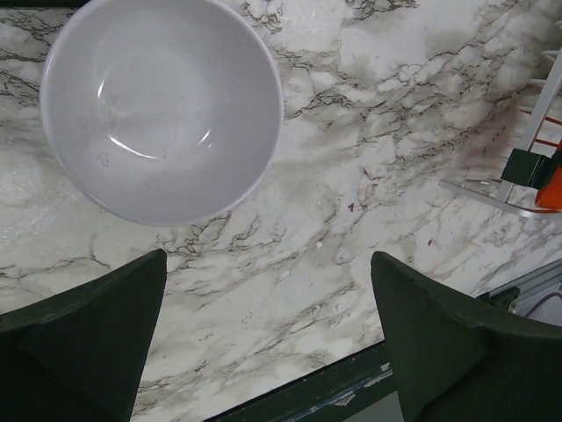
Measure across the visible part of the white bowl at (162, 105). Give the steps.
Real span: about 11.0 cm
Edges: (40, 113), (283, 113)
Span in the image = 283 - 40 = 243 px
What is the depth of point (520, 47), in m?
0.348
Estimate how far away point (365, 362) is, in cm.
45.7
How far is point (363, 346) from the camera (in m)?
0.438
